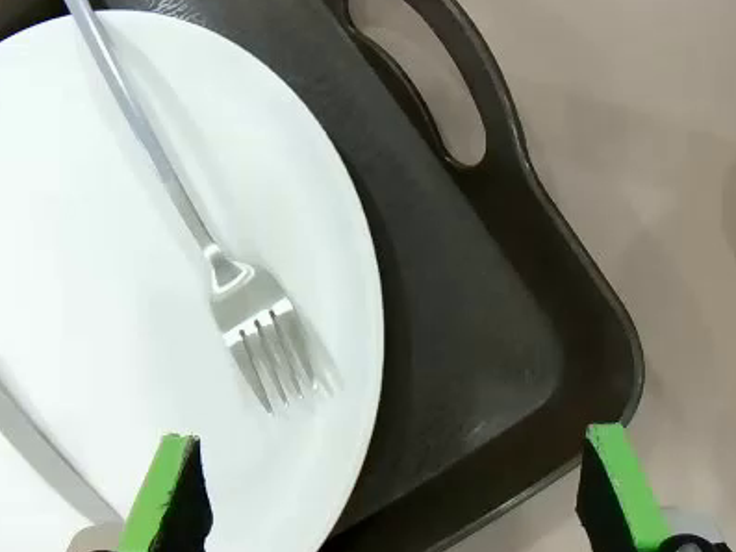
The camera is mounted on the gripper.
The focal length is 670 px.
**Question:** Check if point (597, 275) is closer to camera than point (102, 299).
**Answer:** yep

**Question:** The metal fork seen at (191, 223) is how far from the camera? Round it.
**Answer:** ~23cm

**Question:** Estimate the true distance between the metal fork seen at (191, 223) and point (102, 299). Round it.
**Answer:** ~5cm

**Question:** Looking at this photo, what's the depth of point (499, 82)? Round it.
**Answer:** ~20cm

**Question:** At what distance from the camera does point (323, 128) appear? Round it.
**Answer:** ~25cm

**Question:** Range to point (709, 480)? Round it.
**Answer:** ~22cm

